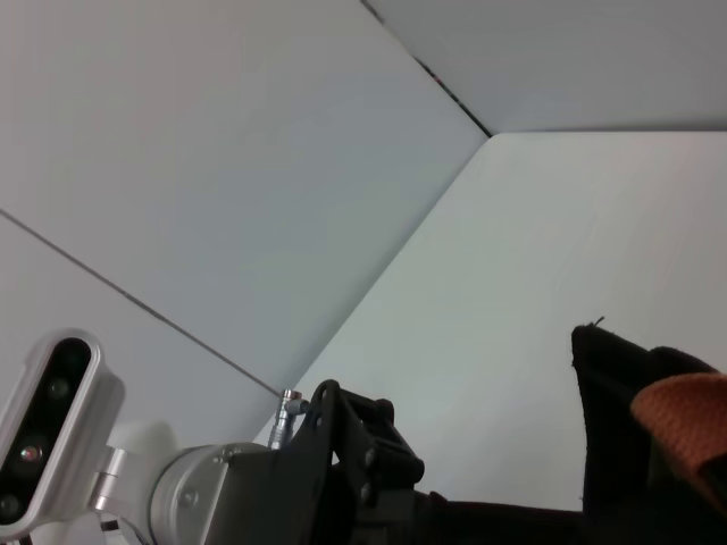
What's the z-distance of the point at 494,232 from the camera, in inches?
26.7
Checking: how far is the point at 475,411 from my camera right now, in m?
0.535
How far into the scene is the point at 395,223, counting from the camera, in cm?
82.8
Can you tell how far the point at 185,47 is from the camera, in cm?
70.4
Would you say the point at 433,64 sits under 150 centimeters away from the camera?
yes
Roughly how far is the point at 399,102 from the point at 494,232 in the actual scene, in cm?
22.1
